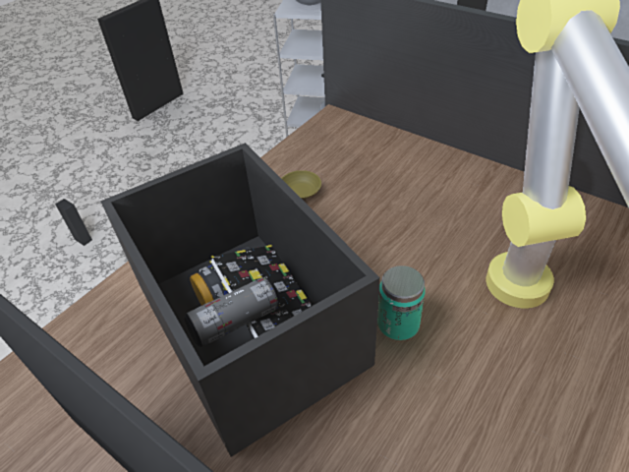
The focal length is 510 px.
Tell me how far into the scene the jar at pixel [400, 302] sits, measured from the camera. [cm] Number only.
78.3

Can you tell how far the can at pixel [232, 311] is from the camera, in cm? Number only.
73.2

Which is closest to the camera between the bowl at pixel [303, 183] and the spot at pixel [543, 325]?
spot at pixel [543, 325]

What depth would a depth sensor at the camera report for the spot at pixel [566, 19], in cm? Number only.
62.7

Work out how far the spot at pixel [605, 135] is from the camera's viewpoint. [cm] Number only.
58.3

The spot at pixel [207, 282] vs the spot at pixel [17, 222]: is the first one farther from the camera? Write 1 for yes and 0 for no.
0

